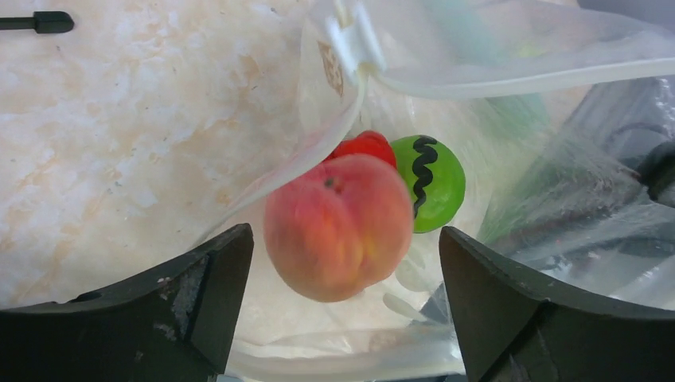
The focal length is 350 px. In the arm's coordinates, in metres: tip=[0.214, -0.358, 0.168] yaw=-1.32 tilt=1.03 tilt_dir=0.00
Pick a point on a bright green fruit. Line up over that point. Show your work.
Bright green fruit: pixel (434, 180)
Going straight down, the gripper lands at: (274, 233)
Error right in the image ≈ 0.102 m
Error up in the image ≈ 0.039 m
Image right, in the arm's axes = (cos(yaw), sin(yaw)) = (cos(-1.32), sin(-1.32)) = (0.248, -0.969)
Image up, in the arm's axes = (-sin(yaw), cos(yaw)) = (0.969, 0.248)
Move = error right × image right + error up × image up = 0.102 × (0.248, -0.969) + 0.039 × (0.969, 0.248) = (0.063, -0.089) m
Target = tip + move = (0.214, -0.358) + (0.063, -0.089) = (0.277, -0.447) m
Length of the move = √(0.063² + (-0.089)²) = 0.109 m
Lined up to begin with (within 0.02 m)? 0.109 ≥ 0.02, so no
